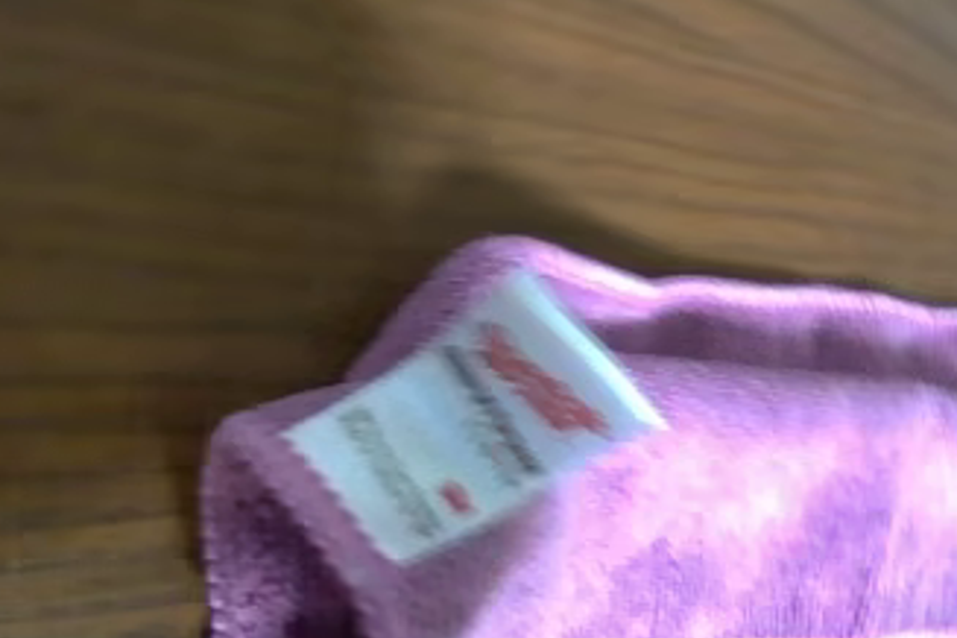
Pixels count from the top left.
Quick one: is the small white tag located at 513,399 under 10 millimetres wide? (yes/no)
no
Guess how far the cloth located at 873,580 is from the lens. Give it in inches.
around 8.1 inches
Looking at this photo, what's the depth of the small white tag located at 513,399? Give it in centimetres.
around 10.4 centimetres
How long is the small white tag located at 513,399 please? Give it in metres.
around 0.033 metres
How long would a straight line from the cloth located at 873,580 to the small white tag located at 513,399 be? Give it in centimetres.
around 13.3 centimetres
